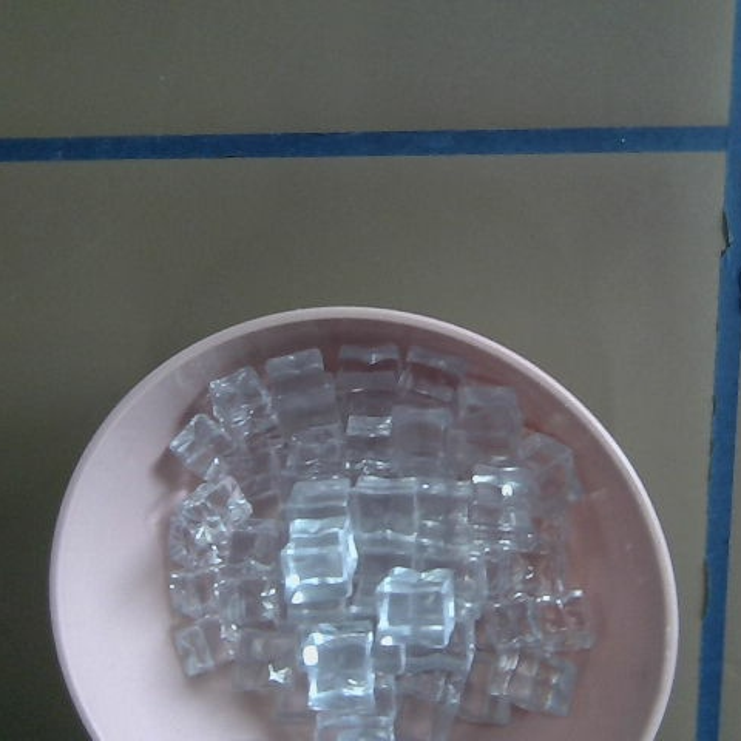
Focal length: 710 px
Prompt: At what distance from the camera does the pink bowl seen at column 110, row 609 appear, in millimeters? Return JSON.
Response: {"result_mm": 261}

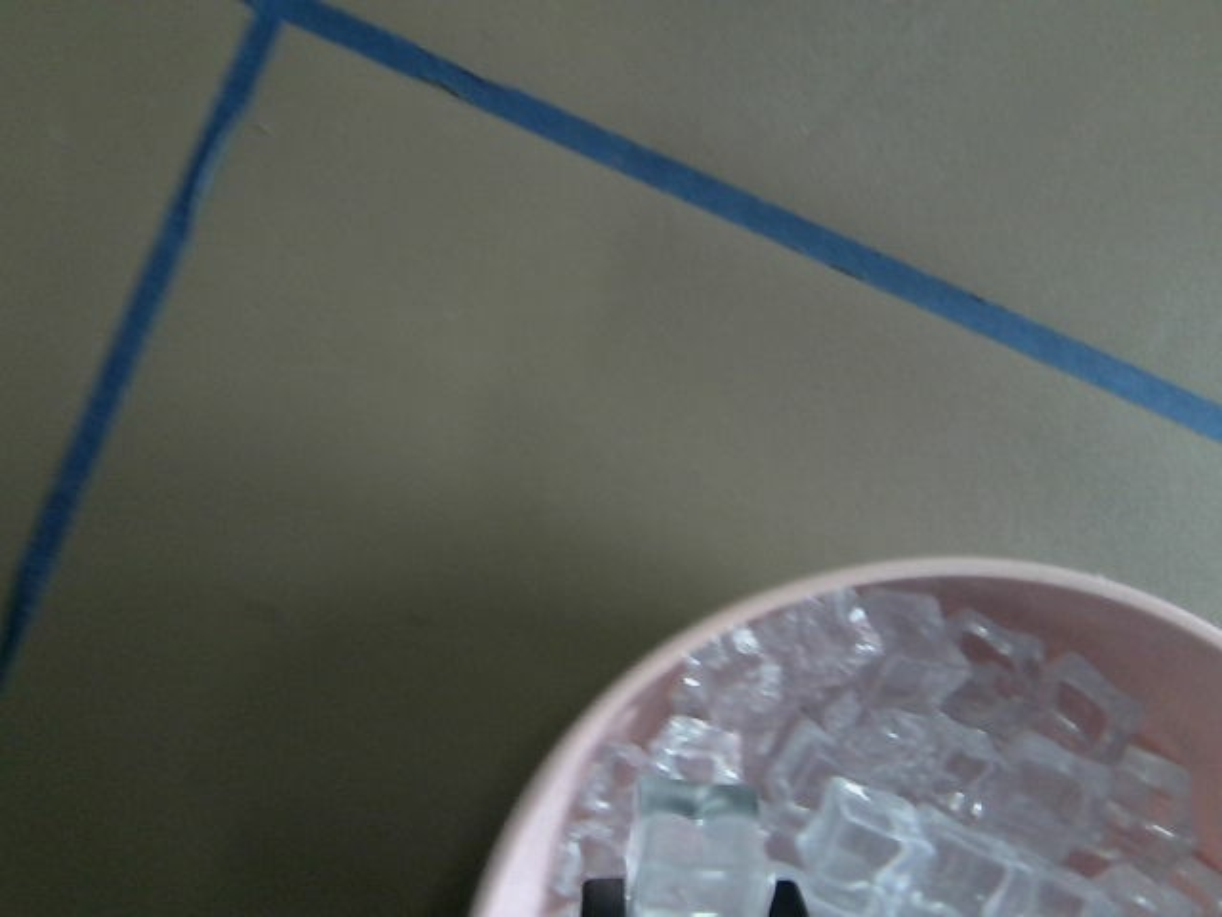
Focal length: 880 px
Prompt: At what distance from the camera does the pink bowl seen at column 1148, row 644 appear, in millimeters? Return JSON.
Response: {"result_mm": 192}

